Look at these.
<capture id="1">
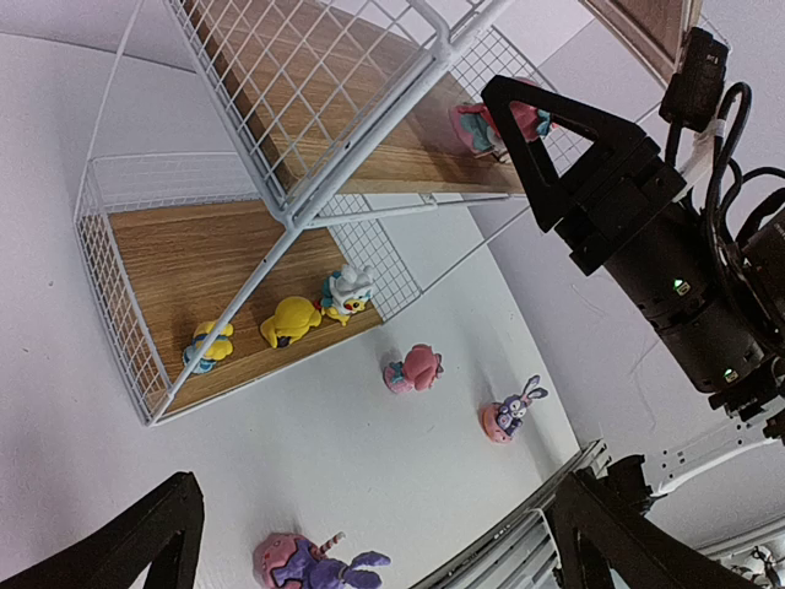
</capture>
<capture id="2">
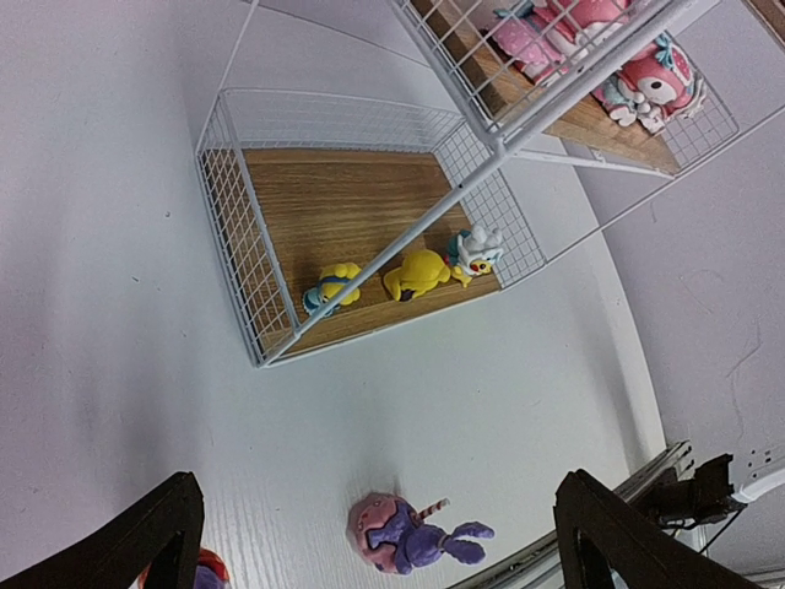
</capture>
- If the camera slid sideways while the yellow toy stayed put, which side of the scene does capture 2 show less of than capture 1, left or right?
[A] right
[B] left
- A
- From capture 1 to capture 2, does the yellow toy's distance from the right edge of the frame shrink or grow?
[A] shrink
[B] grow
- A
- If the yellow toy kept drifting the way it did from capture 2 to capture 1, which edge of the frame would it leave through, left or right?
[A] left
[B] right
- A
